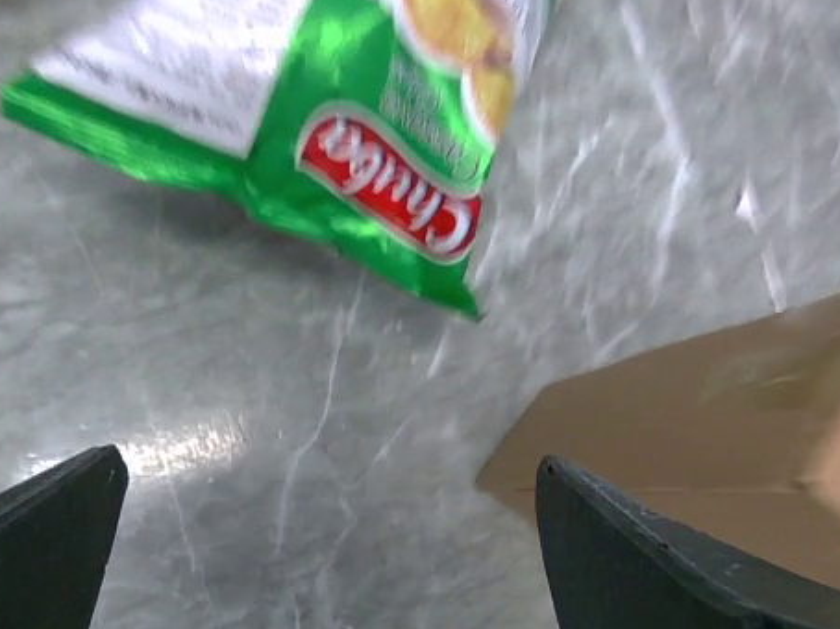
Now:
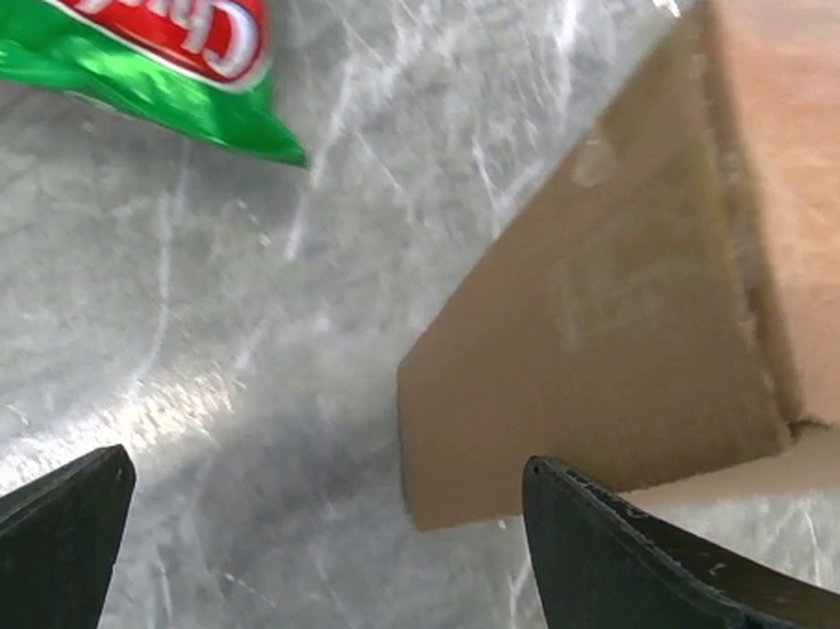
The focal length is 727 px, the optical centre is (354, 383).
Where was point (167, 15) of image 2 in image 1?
[403, 204]
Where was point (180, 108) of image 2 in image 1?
[393, 265]
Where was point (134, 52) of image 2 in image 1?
[370, 224]
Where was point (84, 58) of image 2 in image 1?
[332, 221]
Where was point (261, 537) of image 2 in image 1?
[378, 599]
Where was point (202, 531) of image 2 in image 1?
[332, 588]
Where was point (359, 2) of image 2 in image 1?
[509, 181]
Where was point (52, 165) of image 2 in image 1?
[258, 275]
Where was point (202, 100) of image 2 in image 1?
[410, 263]
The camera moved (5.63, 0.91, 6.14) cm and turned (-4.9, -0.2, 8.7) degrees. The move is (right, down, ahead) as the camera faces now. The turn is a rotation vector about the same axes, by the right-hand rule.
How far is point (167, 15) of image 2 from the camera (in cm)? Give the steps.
Same point in image 1: (403, 204)
Lens distortion: small
With the camera's turn undone = (403, 204) rotated by (4.9, 0.2, -8.7) degrees = (374, 131)
Shift in x = 374 − 167 = 207 px
Pixels from centre = 374 − 354 = 20 px
Depth = (focal length × move right − pixels from centre × move ahead) / shift = (727 × 5.63 − 20 × 6.14) / 207 = (4093.01 − 122.8) / 207 = 3970.21 / 207 = 19.2 cm
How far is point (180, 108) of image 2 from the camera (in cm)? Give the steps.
Same point in image 1: (393, 265)
Lens distortion: small
With the camera's turn undone = (393, 265) rotated by (4.9, 0.2, -8.7) degrees = (373, 195)
Shift in x = 373 − 180 = 193 px
Pixels from centre = 373 − 354 = 19 px
Depth = (focal length × move right − pixels from centre × move ahead) / shift = (727 × 5.63 − 19 × 6.14) / 193 = (4093.01 − 116.66) / 193 = 3976.35 / 193 = 20.6 cm
